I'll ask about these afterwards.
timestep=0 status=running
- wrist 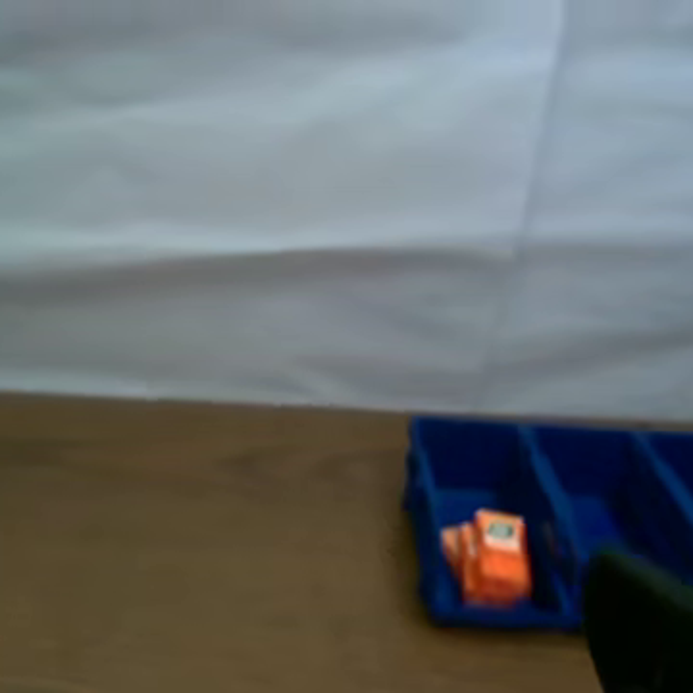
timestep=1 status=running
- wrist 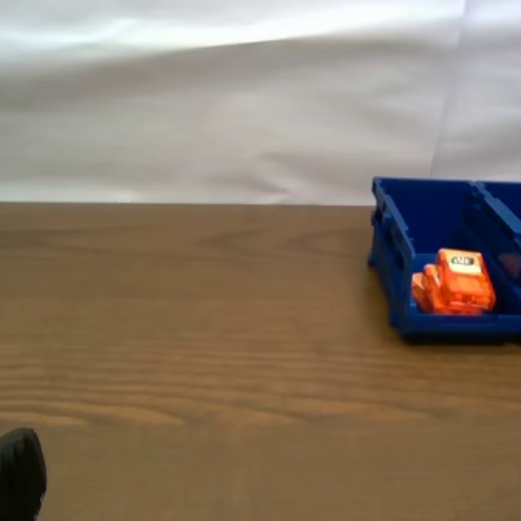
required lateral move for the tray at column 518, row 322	right
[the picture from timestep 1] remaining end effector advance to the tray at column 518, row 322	0.257 metres
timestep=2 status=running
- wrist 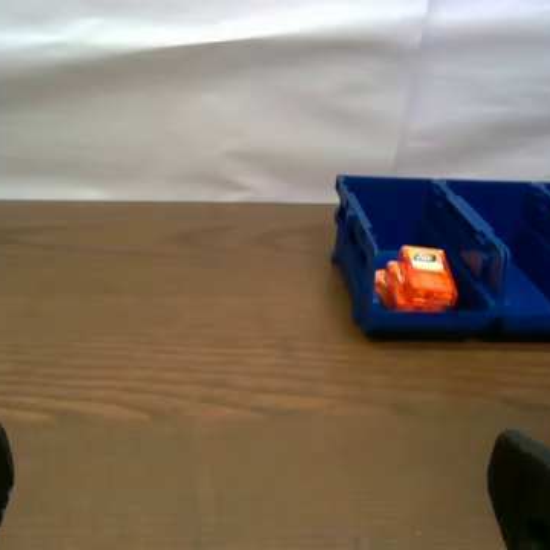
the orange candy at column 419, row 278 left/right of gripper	right
